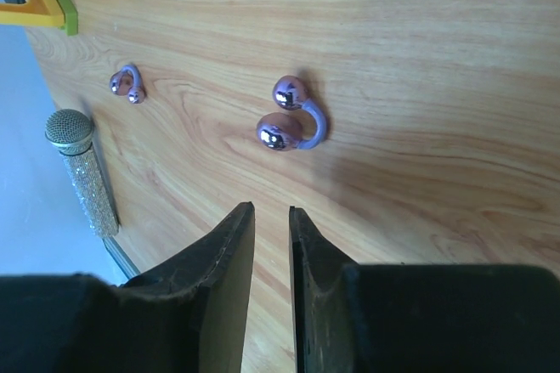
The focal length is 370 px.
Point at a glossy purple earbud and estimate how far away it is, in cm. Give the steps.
Location: (125, 83)
Edge pixels: (121, 68), (131, 102)
Size in pixels = √((131 − 121)² + (102 − 68)²) = 35 px
Real size ≈ 2.7 cm
Depth = focal length × real size / size in pixels = 370 × 2.7 / 35 = 28.5 cm
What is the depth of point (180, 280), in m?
0.071
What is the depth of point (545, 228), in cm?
9.3
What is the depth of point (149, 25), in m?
0.221
